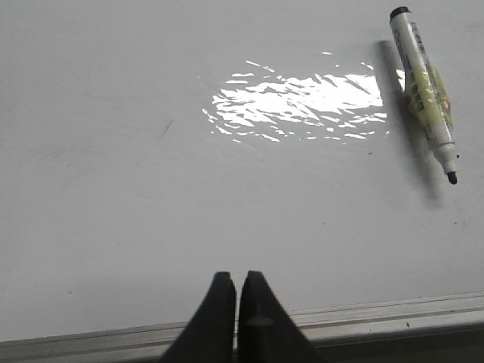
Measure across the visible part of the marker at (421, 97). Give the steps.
True size: about 2.5 cm
Endpoints: (409, 102), (444, 88)
Apparent size = sqrt((444 - 409)^2 + (102 - 88)^2) = 38 px
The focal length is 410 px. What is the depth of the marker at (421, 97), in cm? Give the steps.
Depth = focal length * true size / apparent size = 410 * 2.5 / 38 = 27.0 cm
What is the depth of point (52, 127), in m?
0.277
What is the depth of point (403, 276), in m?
0.270
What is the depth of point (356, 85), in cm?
31.3
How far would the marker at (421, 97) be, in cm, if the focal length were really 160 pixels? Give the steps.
Depth = focal length * true size / apparent size = 160 * 2.5 / 38 = 10.5 cm
